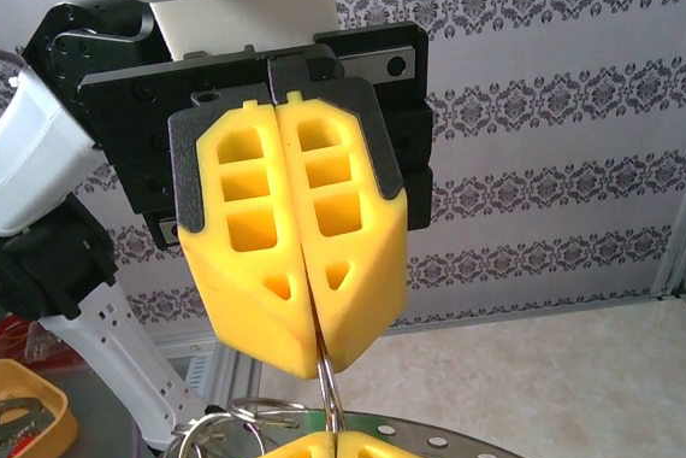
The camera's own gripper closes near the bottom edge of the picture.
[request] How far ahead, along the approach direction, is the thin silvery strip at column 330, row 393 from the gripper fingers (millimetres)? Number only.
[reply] 8
